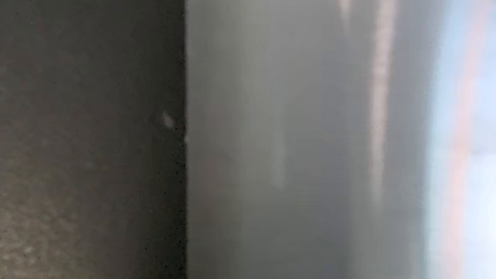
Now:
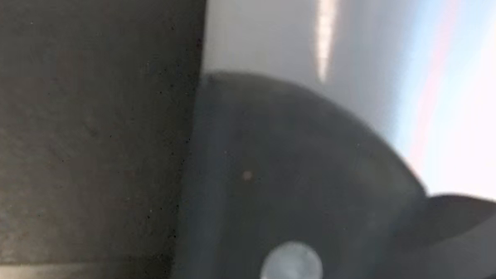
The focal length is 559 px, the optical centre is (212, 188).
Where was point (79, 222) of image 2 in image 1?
out of view
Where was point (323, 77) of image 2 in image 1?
out of view
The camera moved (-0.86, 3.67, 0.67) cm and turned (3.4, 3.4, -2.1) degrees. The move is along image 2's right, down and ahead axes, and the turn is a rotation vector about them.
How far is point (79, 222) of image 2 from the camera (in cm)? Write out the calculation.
In image 1: out of view, so can't triangulate
Depth ~ 8.6 cm
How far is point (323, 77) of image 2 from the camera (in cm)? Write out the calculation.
In image 1: out of view, so can't triangulate
Depth ~ 7.5 cm
